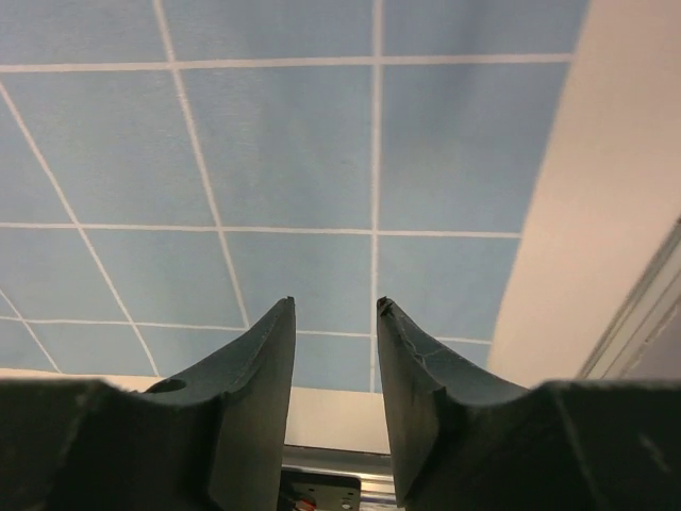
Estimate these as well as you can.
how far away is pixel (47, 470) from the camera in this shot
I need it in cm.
The depth is 3.0 centimetres.

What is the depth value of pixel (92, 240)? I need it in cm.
Looks like 23.7 centimetres.

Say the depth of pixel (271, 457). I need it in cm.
It's 9.5 centimetres away.

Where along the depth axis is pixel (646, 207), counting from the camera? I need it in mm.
193 millimetres, roughly.

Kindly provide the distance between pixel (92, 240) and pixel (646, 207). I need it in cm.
Straight line: 29.0 centimetres.

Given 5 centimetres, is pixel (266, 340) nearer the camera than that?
No.

